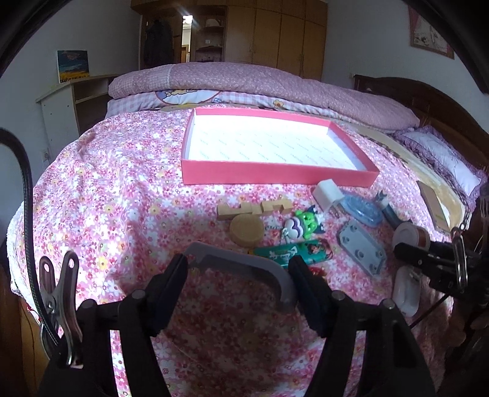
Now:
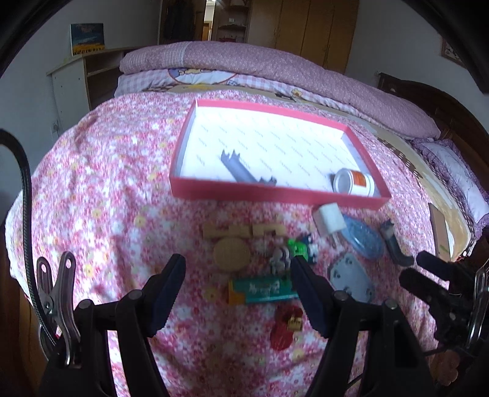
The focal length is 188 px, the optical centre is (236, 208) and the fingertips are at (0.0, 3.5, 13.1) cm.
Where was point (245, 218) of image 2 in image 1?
[253, 200]
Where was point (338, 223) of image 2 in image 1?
[337, 194]
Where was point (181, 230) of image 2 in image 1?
[195, 215]
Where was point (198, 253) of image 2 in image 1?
[215, 233]
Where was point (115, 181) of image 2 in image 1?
[127, 178]
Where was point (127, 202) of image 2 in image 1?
[141, 193]
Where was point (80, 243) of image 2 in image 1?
[92, 237]
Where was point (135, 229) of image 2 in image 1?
[150, 217]
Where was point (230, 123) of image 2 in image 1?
[227, 127]
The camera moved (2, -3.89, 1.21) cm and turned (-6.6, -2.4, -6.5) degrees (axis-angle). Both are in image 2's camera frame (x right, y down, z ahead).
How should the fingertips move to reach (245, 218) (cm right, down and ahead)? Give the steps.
Match in image 1: (253, 200)
Lens distortion: small
Without the rotation = (253, 200) rotated by (6.6, 2.4, 6.5) degrees = (263, 181)
Parallax in y = 181 - 218 = -37 px
Pixels from centre = 181 - 208 = -27 px
Depth = (focal length * move down - pixels from centre * move ahead) / parallax = (188 * (-3.89) - (-27) * 1.21) / (-37) = (-731.32 - (-32.67)) / (-37) = -698.65 / (-37) = 18.9 cm
Right of the camera = (x - centre x) * depth / focal length = (245 - 236) * 18.9 / 188 = 0.9 cm
Down from the camera = (y - centre y) * depth / focal length = (218 - 208) * 18.9 / 188 = 1.0 cm
From the fingertips = (right, down, depth) - fingertips = (0.9, 1.0, 18.9) - (0.0, 3.5, 13.1) = (0.9, -2.5, 5.8) cm
Between the fingers? no
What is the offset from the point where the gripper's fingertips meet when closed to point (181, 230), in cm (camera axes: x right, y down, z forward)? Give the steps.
Match in image 1: (195, 215)
Lens distortion: small
Without the rotation = (195, 215) rotated by (6.6, 2.4, 6.5) degrees = (204, 189)
Parallax in y = 189 - 230 = -41 px
Pixels from centre = 189 - 208 = -19 px
Depth = (focal length * move down - pixels from centre * move ahead) / parallax = (188 * (-3.89) - (-19) * 1.21) / (-41) = (-731.32 - (-22.99)) / (-41) = -708.33 / (-41) = 17.3 cm
Right of the camera ≈ -5.3 cm
Down from the camera ≈ 2.0 cm
From the fingertips = (right, down, depth) - fingertips = (-5.3, 2.0, 17.3) - (0.0, 3.5, 13.1) = (-5.3, -1.5, 4.2) cm
Between the fingers? no
